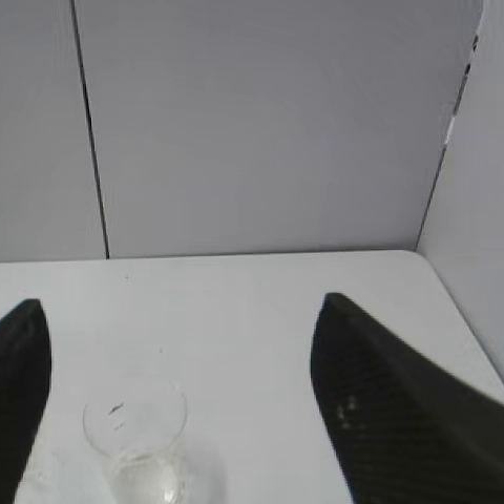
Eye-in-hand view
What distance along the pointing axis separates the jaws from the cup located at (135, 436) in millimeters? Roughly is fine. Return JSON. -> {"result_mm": 228}
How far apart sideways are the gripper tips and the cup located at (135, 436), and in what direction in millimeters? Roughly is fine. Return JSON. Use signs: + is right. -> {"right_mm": -37}
